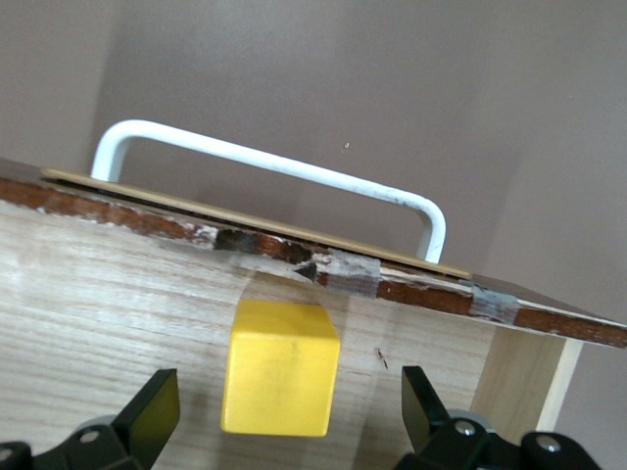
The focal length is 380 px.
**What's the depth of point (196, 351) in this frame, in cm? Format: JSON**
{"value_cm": 20.8}

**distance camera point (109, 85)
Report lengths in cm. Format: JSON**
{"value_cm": 29.2}

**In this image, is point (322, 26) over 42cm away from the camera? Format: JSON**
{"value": false}

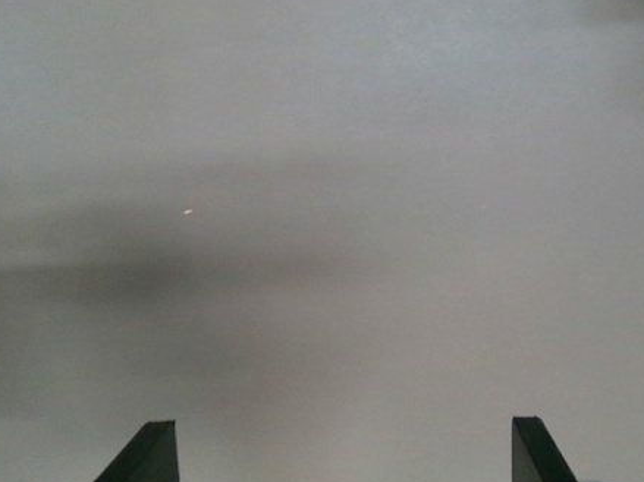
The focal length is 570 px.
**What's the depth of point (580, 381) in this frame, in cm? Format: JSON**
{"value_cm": 64.5}

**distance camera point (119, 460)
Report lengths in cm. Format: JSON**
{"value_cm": 13.4}

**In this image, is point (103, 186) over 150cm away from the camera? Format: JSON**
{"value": false}

